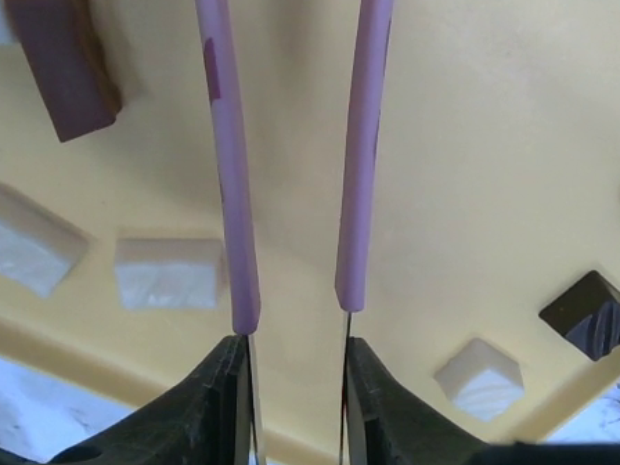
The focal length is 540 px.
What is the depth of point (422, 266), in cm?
20.0
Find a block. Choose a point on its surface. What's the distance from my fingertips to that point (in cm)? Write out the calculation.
Where the fingertips would meet: pixel (297, 350), depth ≈ 14.9 cm
Block: pixel (11, 234), depth ≈ 16.7 cm
Forward = object depth − fingertip depth = 16.7 − 14.9 = 1.8 cm
Right of the fingertips ≈ -9.0 cm
Down from the fingertips ≈ -3.3 cm
Straight-line distance = √(forward² + right² + down²) = √(1.8² + (-9.0)² + (-3.3)²) = 9.8 cm
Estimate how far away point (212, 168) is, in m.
0.17
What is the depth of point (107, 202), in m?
0.18
